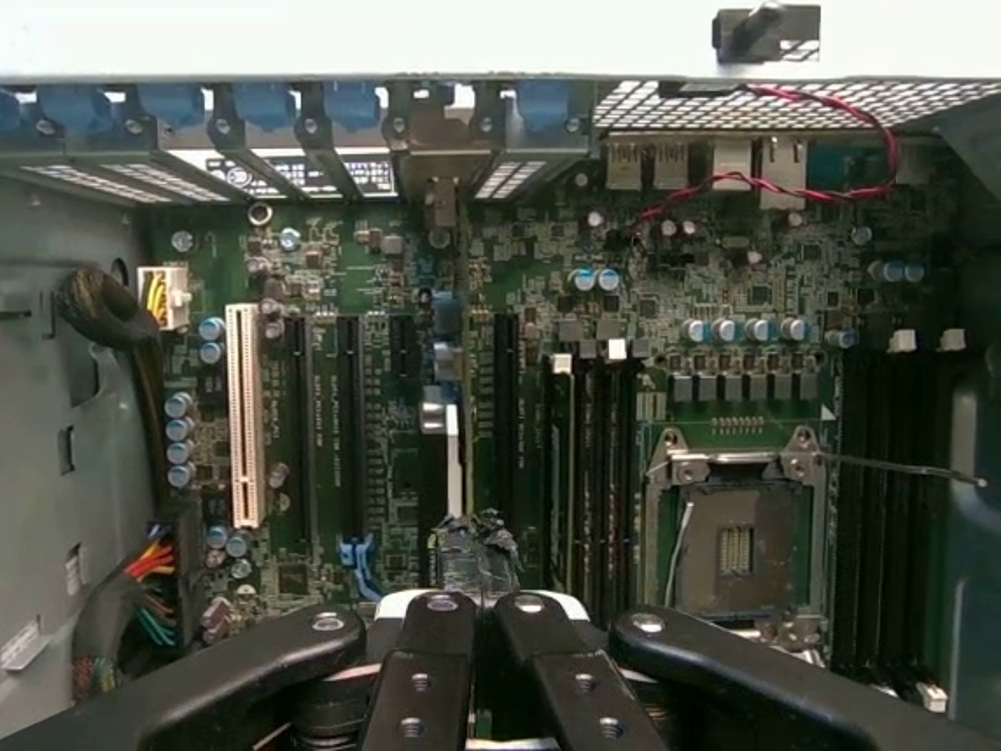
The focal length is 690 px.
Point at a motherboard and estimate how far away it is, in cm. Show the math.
Pixel: (594, 375)
Opposite edges: (165, 378), (847, 401)
Size in pixels = √((847 - 165)² + (401 - 378)²) = 682 px
True size ≈ 27.6 cm
Distance from the camera = focal length × true size / size in pixels = 690 × 27.6 / 682 = 27.9 cm
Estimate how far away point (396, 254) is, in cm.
27.1
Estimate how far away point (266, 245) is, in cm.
27.0
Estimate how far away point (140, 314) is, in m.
0.230
